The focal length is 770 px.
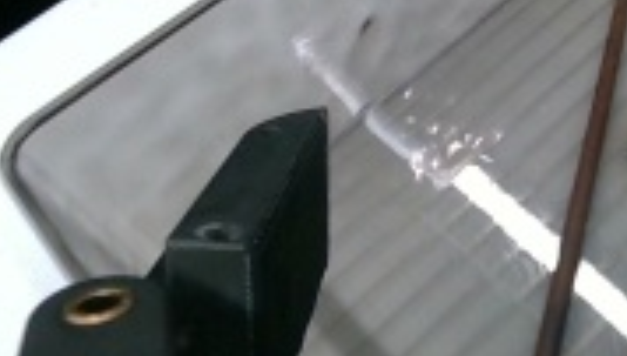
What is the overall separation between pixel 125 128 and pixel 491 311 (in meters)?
0.10

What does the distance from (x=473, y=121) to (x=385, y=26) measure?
1.59 inches

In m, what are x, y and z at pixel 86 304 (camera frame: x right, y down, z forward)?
(-0.020, 0.011, 0.073)

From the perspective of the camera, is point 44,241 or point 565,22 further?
point 565,22

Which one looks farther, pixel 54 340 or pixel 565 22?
pixel 565 22

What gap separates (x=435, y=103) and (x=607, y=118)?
0.06m

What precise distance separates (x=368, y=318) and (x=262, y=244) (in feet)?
0.47

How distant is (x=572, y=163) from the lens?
0.22 metres

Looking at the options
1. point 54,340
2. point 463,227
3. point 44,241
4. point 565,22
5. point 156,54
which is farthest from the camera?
point 565,22

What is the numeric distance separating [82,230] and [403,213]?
3.42 inches

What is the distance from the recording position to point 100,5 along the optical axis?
0.32 meters

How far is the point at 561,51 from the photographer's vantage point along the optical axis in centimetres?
23.8

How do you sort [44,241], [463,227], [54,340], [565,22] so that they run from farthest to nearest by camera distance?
[565,22]
[463,227]
[44,241]
[54,340]

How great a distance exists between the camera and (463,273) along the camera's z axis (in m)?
0.21

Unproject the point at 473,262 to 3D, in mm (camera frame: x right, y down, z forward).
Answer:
(45, 24, 213)

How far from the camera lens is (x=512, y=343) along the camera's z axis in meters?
0.20

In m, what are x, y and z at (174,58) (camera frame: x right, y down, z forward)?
(-0.033, -0.030, 0.192)

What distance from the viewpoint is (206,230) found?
0.08 metres

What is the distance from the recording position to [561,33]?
9.51 inches

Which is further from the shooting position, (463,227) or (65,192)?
(463,227)

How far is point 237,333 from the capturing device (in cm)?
7.5

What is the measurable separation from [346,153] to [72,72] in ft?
0.39

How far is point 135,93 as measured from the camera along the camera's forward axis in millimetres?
192
